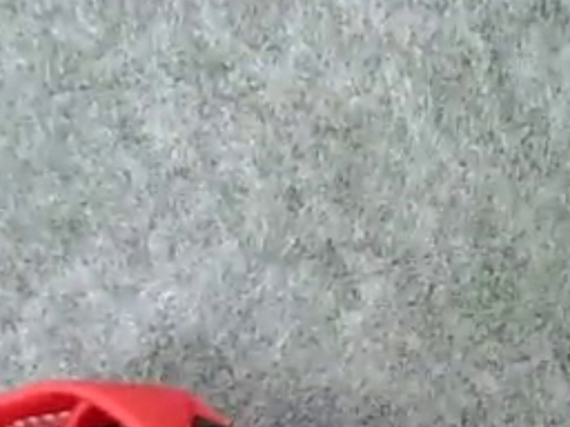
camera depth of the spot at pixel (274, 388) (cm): 19
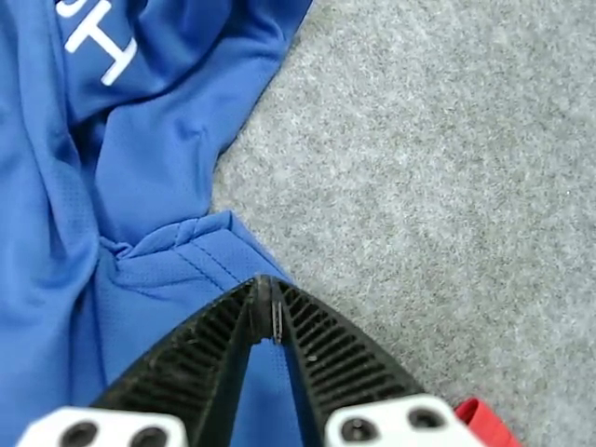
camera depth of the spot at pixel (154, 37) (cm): 15
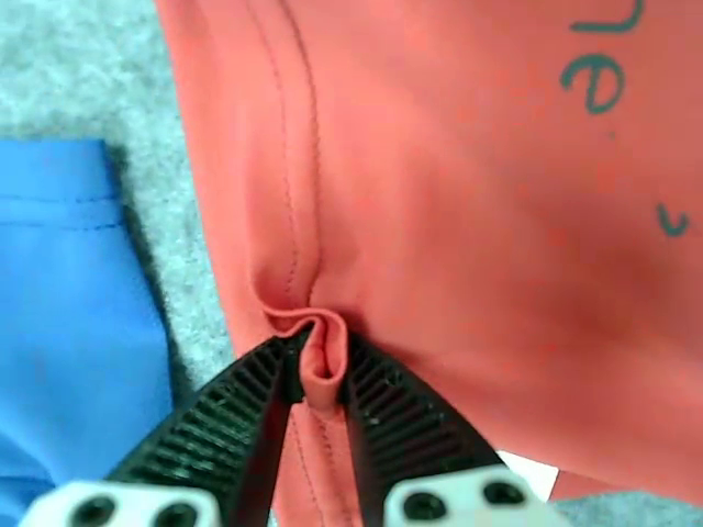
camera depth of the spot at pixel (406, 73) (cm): 10
